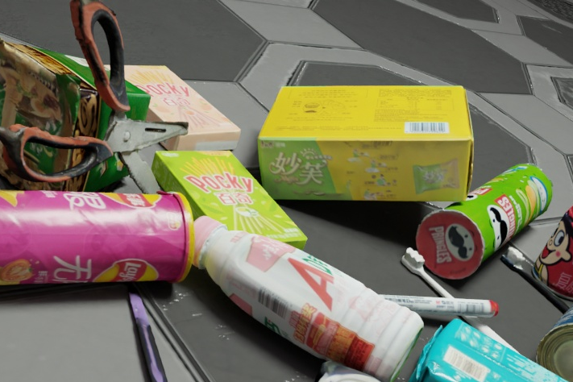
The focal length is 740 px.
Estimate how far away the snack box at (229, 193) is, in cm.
69.4
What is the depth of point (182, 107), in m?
0.804
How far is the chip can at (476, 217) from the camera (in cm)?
80.7
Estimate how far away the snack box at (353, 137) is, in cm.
78.1
